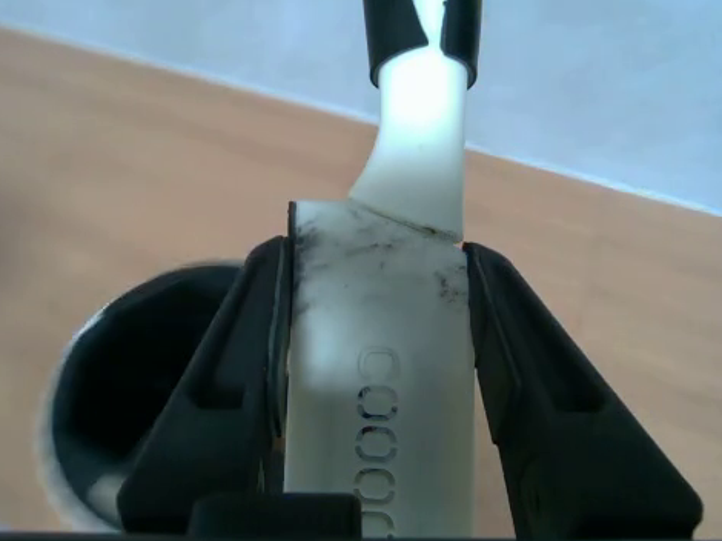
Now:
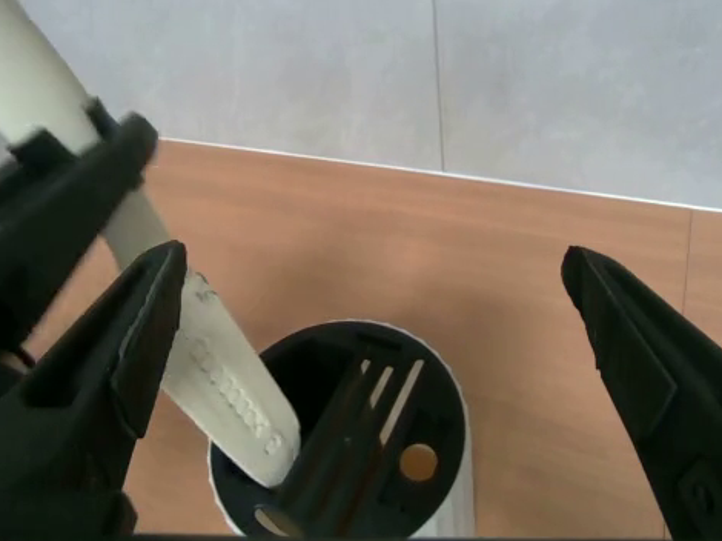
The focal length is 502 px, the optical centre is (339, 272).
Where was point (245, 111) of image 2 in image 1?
[158, 20]
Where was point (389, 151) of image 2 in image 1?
[316, 88]
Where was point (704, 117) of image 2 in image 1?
[634, 93]
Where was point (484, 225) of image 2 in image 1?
hidden
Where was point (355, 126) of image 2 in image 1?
[282, 55]
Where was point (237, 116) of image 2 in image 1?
[149, 24]
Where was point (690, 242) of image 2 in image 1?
[602, 219]
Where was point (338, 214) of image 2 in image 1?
[254, 151]
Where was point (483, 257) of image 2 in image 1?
hidden
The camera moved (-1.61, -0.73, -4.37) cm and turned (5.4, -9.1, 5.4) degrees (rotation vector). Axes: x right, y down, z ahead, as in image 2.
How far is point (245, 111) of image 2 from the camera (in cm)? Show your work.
In image 1: (158, 20)
Lens distortion: small
Without the rotation = (158, 20) rotated by (-5.4, 9.1, -5.4) degrees = (230, 99)
Disparity in x = 230 − 245 = -15 px
Pixels from centre = 230 − 339 = -109 px
Depth = (focal length × move right − pixels from centre × move ahead) / disparity = (502 × (-1.61) − (-109) × (-4.37)) / (-15) = (-808.22 − 476.33) / (-15) = -1284.55 / (-15) = 85.6 cm
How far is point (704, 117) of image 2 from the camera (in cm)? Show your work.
In image 1: (634, 93)
Lens distortion: small
Without the rotation = (634, 93) rotated by (-5.4, 9.1, -5.4) degrees = (722, 95)
Disparity in y = 95 − 117 = -22 px
Pixels from centre = 95 − 272 = -177 px
Depth = (focal length × move down − pixels from centre × move ahead) / disparity = (502 × (-0.73) − (-177) × (-4.37)) / (-22) = (-366.46 − 773.49) / (-22) = -1139.95 / (-22) = 51.8 cm
